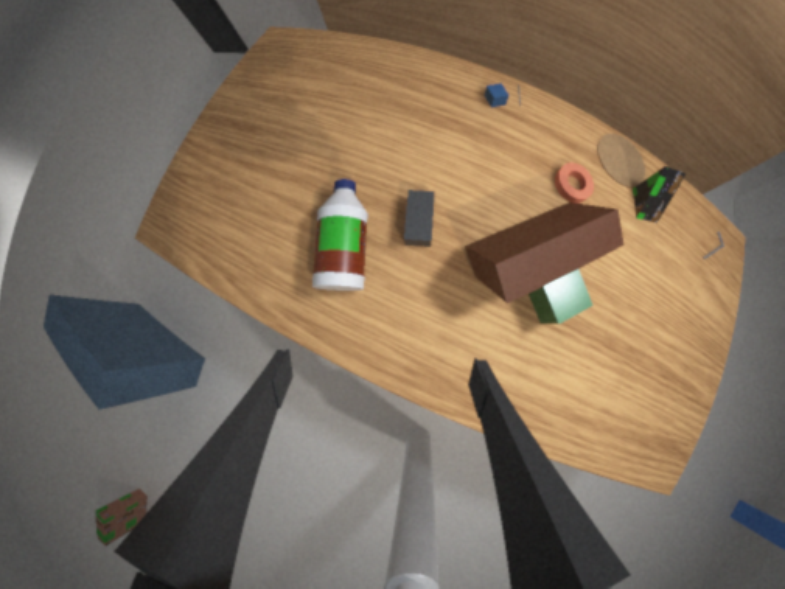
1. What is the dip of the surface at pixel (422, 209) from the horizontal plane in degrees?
0
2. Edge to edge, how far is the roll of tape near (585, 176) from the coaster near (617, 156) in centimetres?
5.0
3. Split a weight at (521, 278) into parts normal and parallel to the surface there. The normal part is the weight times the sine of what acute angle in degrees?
64
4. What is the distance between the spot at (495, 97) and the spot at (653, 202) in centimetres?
30.0
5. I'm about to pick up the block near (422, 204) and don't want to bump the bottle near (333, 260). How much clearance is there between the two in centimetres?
4.8
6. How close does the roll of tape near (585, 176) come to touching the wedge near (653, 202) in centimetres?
9.3
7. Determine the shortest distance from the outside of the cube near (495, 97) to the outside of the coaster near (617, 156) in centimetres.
17.0
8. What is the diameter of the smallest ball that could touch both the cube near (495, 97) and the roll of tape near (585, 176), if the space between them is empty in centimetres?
13.9
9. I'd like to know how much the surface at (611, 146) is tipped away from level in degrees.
0
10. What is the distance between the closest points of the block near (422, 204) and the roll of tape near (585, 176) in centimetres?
19.0
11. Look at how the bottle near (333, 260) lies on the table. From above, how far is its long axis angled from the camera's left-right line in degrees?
88
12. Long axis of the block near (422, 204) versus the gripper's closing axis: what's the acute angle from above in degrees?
87
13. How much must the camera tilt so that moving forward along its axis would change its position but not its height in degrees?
83
